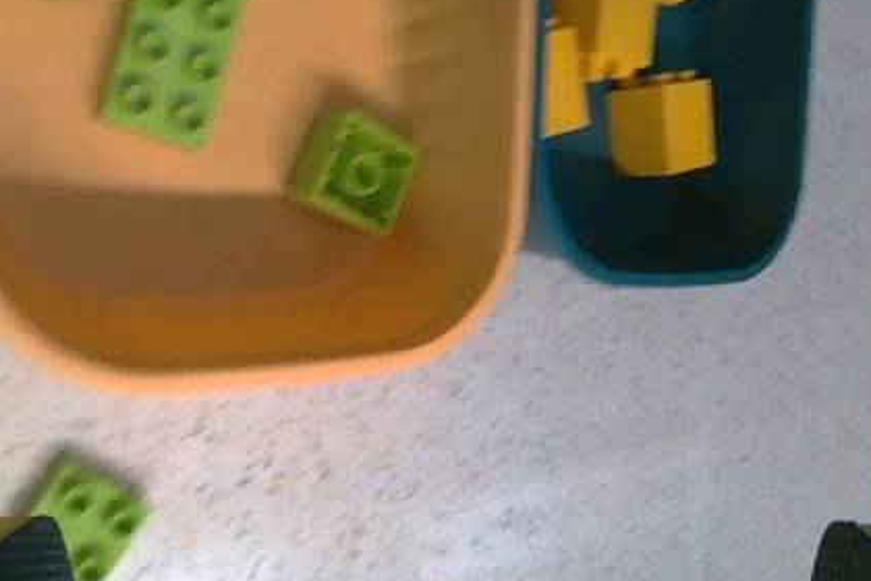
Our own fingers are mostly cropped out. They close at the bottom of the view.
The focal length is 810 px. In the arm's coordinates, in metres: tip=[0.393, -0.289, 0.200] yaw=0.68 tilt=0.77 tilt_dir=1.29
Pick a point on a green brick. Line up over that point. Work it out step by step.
Green brick: at (177, 38)
Spot straight below the gripper: (121, 388)
Offset right in the picture ≈ 0.033 m
Offset up in the picture ≈ 0.094 m
Picture right, in the arm's axes = (cos(yaw), sin(yaw)) = (cos(0.68), sin(0.68)) = (0.778, 0.629)
Picture up, in the arm's axes = (-sin(yaw), cos(yaw)) = (-0.629, 0.778)
Move = offset right × picture right + offset up × picture up = 0.033 × (0.778, 0.629) + 0.094 × (-0.629, 0.778) = (-0.033, 0.094) m
New position = tip + move = (0.393, -0.289) + (-0.033, 0.094) = (0.360, -0.195) m
Distance to move = √((-0.033)² + 0.094²) = 0.100 m
Lined up to begin with (within 0.02 m)? 0.100 ≥ 0.02, so no
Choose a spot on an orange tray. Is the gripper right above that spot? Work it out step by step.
Orange tray: at (142, 266)
Spot straight below the gripper: (121, 388)
Offset right in the picture ≈ 0.025 m
Offset up in the picture ≈ 0.025 m
Picture right, in the arm's axes = (cos(yaw), sin(yaw)) = (cos(0.68), sin(0.68)) = (0.778, 0.629)
Picture up, in the arm's axes = (-sin(yaw), cos(yaw)) = (-0.629, 0.778)
Move = offset right × picture right + offset up × picture up = 0.025 × (0.778, 0.629) + 0.025 × (-0.629, 0.778) = (0.004, 0.035) m
New position = tip + move = (0.393, -0.289) + (0.004, 0.035) = (0.397, -0.254) m
Distance to move = √(0.004² + 0.035²) = 0.035 m
Lined up (within 0.02 m)? 0.035 ≥ 0.02, so no
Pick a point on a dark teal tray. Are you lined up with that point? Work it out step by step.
Dark teal tray: at (708, 227)
Spot straight below the gripper: (121, 388)
Offset right in the picture ≈ 0.271 m
Offset up in the picture ≈ 0.035 m
Picture right, in the arm's axes = (cos(yaw), sin(yaw)) = (cos(0.68), sin(0.68)) = (0.778, 0.629)
Picture up, in the arm's axes = (-sin(yaw), cos(yaw)) = (-0.629, 0.778)
Move = offset right × picture right + offset up × picture up = 0.271 × (0.778, 0.629) + 0.035 × (-0.629, 0.778) = (0.189, 0.198) m
New position = tip + move = (0.393, -0.289) + (0.189, 0.198) = (0.582, -0.091) m
Distance to move = √(0.189² + 0.198²) = 0.274 m
Lined up (within 0.02 m)? 0.274 ≥ 0.02, so no
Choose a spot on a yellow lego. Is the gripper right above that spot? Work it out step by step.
Yellow lego: at (662, 117)
Spot straight below the gripper: (121, 388)
Offset right in the picture ≈ 0.237 m
Offset up in the picture ≈ 0.083 m
Picture right, in the arm's axes = (cos(yaw), sin(yaw)) = (cos(0.68), sin(0.68)) = (0.778, 0.629)
Picture up, in the arm's axes = (-sin(yaw), cos(yaw)) = (-0.629, 0.778)
Move = offset right × picture right + offset up × picture up = 0.237 × (0.778, 0.629) + 0.083 × (-0.629, 0.778) = (0.132, 0.214) m
New position = tip + move = (0.393, -0.289) + (0.132, 0.214) = (0.525, -0.075) m
Distance to move = √(0.132² + 0.214²) = 0.251 m
Lined up (within 0.02 m)? 0.251 ≥ 0.02, so no
